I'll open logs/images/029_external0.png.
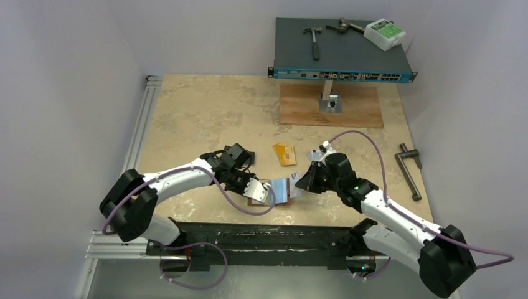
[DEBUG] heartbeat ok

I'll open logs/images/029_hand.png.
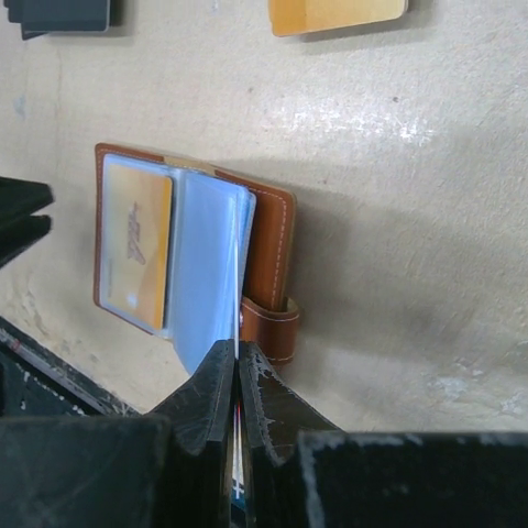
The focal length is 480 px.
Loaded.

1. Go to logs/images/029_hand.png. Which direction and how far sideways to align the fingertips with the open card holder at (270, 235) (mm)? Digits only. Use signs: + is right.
+12
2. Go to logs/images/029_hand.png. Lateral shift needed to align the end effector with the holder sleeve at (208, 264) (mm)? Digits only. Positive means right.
-14
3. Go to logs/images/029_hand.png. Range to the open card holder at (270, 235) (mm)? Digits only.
185
